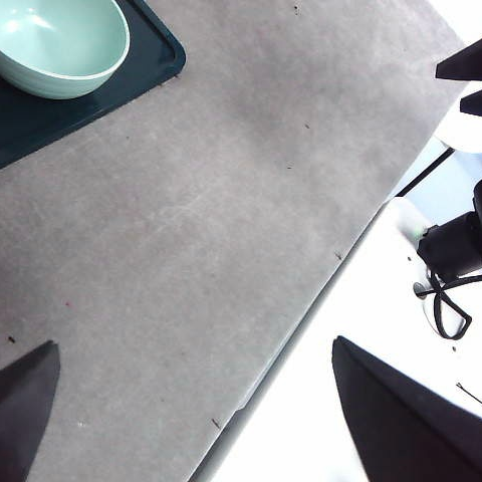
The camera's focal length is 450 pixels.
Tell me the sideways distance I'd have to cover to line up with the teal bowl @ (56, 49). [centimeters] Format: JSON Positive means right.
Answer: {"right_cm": -12.6}
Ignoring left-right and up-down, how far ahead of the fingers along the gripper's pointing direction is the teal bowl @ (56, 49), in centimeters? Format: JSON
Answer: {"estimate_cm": 33.6}
